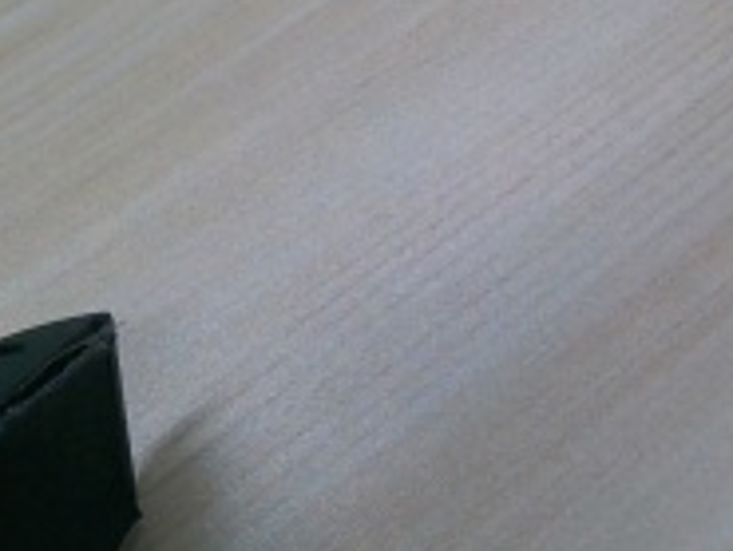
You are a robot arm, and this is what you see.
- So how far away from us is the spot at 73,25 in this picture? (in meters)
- 0.142 meters
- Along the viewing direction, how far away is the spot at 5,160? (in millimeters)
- 131 millimeters
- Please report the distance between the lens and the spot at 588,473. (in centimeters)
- 10.0 centimeters
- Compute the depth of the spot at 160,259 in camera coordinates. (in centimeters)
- 12.0 centimeters
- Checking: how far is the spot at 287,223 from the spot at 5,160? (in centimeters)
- 4.3 centimeters
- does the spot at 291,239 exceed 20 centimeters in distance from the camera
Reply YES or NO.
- NO
